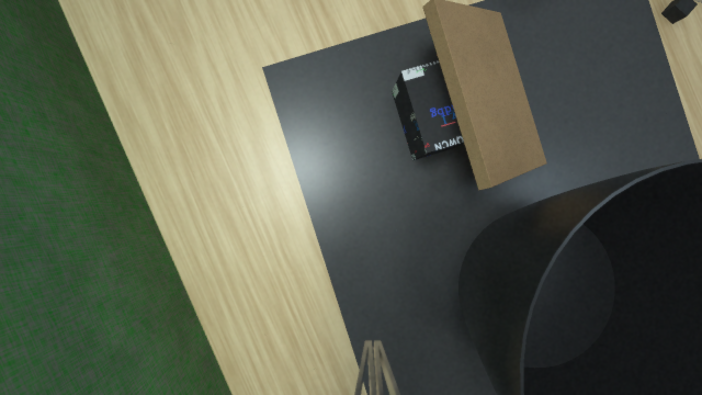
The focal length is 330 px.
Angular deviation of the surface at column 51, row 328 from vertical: 0 degrees
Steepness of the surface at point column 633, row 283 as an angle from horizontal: 76 degrees
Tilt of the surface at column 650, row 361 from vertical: 12 degrees
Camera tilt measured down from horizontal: 88 degrees
